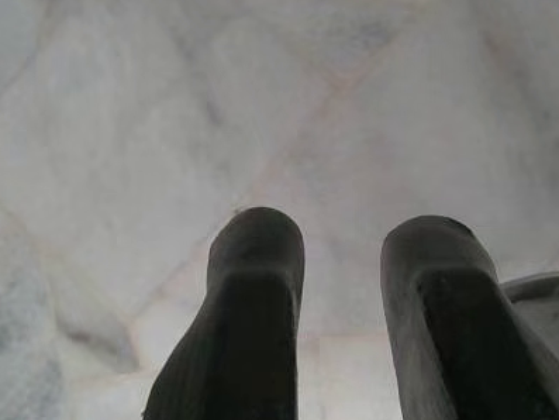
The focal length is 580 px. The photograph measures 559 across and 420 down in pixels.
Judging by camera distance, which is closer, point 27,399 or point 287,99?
point 287,99

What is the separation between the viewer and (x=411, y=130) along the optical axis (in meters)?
0.626

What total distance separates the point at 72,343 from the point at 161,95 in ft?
1.024

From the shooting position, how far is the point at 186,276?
668 millimetres

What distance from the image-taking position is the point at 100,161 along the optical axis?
0.683m

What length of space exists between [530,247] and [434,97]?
7.57 inches

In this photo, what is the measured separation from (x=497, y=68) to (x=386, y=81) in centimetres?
12.0

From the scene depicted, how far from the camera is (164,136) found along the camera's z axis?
670mm

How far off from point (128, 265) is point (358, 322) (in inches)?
10.79

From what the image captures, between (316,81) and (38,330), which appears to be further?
(38,330)

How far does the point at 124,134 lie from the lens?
0.678 meters

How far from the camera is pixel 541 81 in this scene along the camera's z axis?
1.985 feet

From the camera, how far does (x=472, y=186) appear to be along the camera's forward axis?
61.7 centimetres

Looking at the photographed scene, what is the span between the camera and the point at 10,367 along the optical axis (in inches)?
27.68

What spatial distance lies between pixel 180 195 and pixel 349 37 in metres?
0.261

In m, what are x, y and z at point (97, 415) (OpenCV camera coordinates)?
(-0.216, 0.244, 0.687)

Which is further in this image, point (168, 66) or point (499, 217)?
point (168, 66)

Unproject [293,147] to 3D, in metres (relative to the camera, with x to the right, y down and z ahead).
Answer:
(0.016, -0.070, 0.646)

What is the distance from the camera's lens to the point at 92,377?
0.687 meters

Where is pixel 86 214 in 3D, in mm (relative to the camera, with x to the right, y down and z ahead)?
(-228, 6, 686)

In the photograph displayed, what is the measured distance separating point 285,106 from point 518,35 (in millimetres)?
264
